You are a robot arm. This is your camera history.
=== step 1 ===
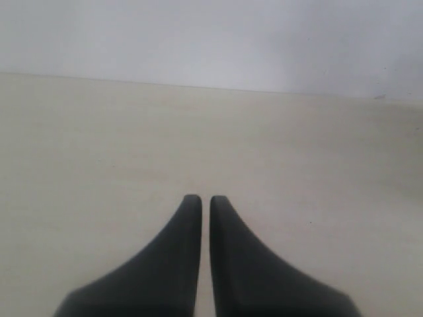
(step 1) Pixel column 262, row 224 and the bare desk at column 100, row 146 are 260 mm apart.
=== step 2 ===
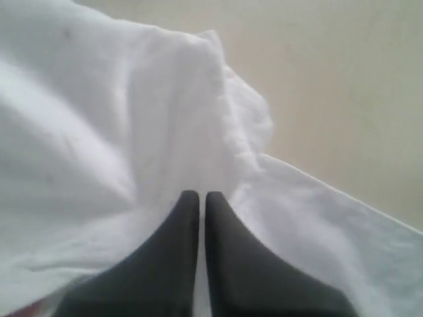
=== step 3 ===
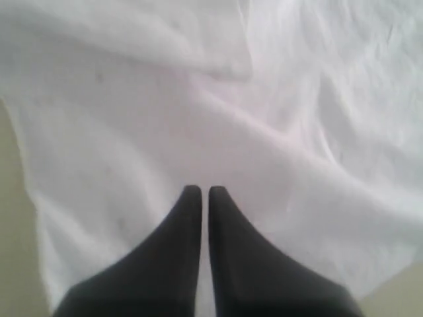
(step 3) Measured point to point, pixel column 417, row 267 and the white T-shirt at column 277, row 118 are 162 mm apart.
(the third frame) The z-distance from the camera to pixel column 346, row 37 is 222 mm.
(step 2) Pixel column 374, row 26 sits 272 mm from the camera.
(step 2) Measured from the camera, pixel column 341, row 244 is 229 mm away.
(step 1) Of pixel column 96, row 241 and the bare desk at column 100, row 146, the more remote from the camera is the bare desk at column 100, row 146.
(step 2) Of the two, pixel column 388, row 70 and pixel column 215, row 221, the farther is pixel column 388, row 70.
